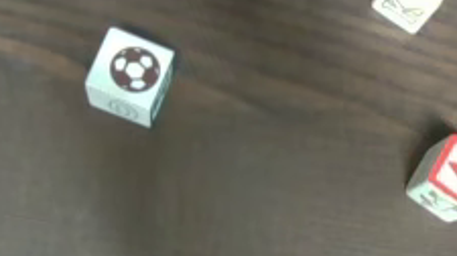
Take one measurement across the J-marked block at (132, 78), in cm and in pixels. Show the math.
Actual size ≈ 3.2 cm
Opposite edges: (94, 63), (164, 91)
Size in the image = √((164 − 94)² + (91 − 63)²) = 75 px
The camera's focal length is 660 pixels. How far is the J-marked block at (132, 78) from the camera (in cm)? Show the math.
Depth = focal length × actual size ÷ size in the image = 660 × 3.2 ÷ 75 = 28.2 cm
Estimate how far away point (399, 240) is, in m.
0.336
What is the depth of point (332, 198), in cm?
33.2
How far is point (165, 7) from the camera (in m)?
0.332
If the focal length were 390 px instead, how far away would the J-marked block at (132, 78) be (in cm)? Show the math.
Depth = focal length × actual size ÷ size in the image = 390 × 3.2 ÷ 75 = 16.6 cm
